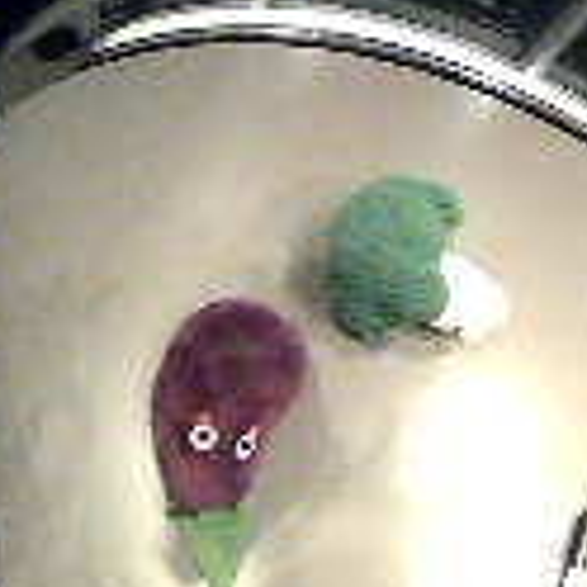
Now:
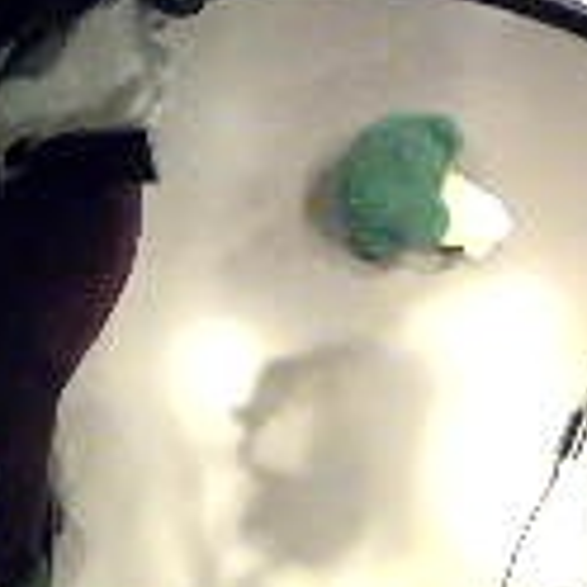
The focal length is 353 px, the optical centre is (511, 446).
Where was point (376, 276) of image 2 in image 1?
[368, 357]
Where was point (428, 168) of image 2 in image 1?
[427, 234]
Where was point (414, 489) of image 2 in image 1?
out of view
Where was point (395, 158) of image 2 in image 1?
[393, 221]
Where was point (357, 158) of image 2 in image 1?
[351, 221]
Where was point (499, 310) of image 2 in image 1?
[496, 403]
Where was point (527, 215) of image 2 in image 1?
[526, 297]
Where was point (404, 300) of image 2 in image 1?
[398, 386]
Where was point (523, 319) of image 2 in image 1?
[521, 414]
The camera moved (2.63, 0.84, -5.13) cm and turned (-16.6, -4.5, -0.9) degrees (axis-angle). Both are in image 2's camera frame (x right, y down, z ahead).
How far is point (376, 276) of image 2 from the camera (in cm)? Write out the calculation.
Same point in image 1: (368, 357)
Lens distortion: too large to triangulate
Depth by eye: about 31.0 cm
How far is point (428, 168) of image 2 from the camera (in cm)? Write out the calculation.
Same point in image 1: (427, 234)
Lens distortion: too large to triangulate
Depth by eye: about 23.5 cm
